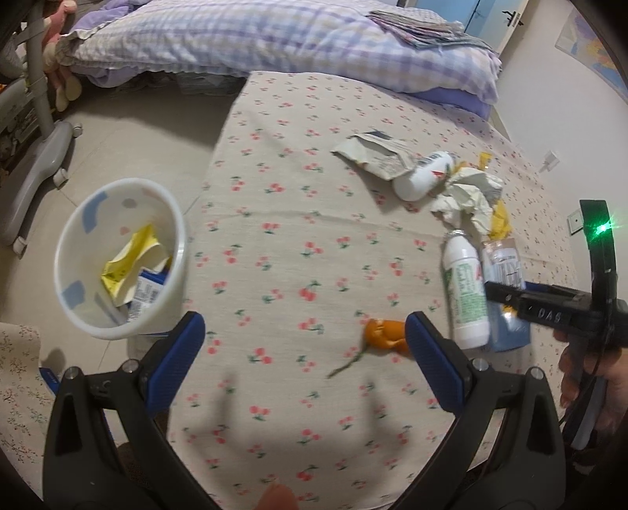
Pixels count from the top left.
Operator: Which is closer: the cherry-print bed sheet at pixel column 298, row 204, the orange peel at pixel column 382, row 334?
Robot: The orange peel
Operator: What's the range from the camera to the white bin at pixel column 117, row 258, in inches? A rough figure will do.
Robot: 10 in
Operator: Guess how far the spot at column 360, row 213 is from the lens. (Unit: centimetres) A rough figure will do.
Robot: 23 cm
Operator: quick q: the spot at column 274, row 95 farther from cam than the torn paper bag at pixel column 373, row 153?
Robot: Yes
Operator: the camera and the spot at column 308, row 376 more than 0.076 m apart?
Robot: Yes
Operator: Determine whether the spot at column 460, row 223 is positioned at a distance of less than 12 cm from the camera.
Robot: No
